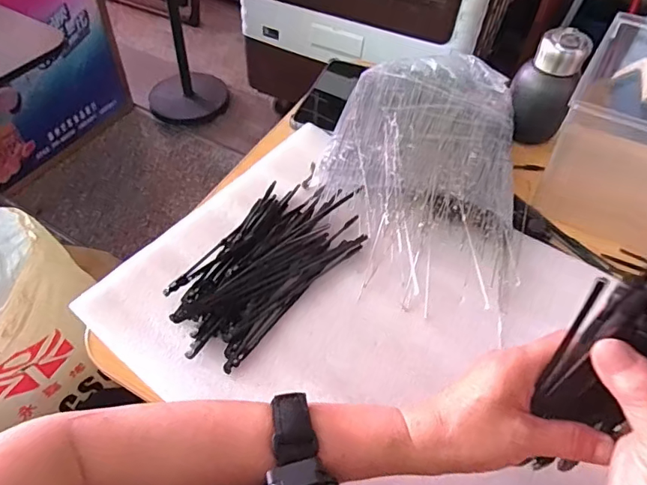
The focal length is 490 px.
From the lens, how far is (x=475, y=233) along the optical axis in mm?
506

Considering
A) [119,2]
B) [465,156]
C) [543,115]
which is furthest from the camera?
[119,2]

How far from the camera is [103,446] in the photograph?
0.893ft

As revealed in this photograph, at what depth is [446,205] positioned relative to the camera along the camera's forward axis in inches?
20.45

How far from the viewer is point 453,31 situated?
1238 millimetres

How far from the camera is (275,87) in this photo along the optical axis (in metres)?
1.576

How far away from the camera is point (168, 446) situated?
28.0 centimetres

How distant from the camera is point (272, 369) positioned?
1.398 feet

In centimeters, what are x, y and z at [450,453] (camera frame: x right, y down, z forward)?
(7.5, 12.7, 29.9)

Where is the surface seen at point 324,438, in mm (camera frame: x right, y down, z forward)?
(0, 123, 302)

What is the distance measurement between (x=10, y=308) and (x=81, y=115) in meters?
1.275

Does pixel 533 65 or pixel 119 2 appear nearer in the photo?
pixel 533 65

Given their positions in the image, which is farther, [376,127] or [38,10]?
[38,10]

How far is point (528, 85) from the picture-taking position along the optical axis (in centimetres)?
62.3

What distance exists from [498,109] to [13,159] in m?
1.436

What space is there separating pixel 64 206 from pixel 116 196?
16.3cm

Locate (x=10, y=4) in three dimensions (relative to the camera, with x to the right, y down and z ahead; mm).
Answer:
(-849, -644, 1264)

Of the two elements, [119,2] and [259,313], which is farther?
[119,2]

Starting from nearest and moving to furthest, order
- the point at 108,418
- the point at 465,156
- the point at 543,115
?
the point at 108,418 < the point at 465,156 < the point at 543,115

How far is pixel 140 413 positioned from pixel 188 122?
5.325 feet

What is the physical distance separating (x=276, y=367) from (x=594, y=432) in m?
0.237

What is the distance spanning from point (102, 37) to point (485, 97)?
1368mm

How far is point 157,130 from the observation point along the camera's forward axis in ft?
5.710
